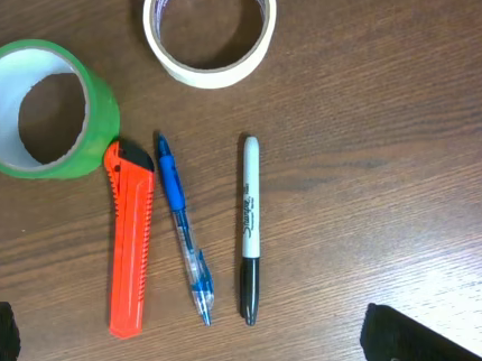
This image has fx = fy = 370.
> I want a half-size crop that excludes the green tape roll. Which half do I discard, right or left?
left
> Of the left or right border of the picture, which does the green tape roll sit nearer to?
left
